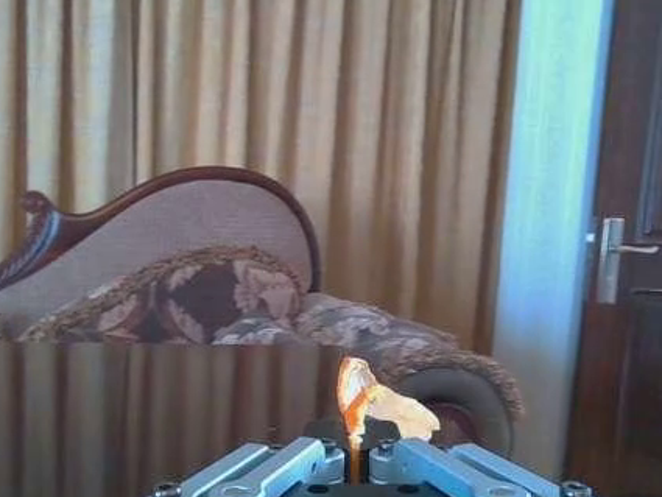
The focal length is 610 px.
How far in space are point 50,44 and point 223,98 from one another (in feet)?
1.975

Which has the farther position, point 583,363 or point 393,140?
point 393,140

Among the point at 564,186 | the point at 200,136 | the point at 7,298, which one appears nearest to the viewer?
the point at 7,298

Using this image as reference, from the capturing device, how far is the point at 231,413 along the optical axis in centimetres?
41.2

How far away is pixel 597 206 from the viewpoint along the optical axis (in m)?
1.694

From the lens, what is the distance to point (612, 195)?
1.685 metres

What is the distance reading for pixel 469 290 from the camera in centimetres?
260.6

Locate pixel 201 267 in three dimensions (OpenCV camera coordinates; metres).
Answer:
(-0.318, 0.047, 1.496)

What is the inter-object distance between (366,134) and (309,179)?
0.971 ft

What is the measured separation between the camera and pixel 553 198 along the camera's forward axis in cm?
191.4

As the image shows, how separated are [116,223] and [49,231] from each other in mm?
181

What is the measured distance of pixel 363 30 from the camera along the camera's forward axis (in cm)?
242.3

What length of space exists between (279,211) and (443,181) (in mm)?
1001

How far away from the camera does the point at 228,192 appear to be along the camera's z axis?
1754 millimetres

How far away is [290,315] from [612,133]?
0.998 meters

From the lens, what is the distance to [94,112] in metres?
2.100

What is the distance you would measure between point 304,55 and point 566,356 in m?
1.450

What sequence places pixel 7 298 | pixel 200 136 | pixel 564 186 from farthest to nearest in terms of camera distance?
pixel 200 136 > pixel 564 186 > pixel 7 298

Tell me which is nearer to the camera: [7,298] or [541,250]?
[7,298]

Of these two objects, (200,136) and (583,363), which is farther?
(200,136)

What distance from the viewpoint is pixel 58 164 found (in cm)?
208.7

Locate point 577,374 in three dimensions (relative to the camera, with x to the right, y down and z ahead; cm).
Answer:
(69.9, 35.9, 172.0)

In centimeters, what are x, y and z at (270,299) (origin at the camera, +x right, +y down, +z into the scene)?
(-15.1, 12.9, 151.7)
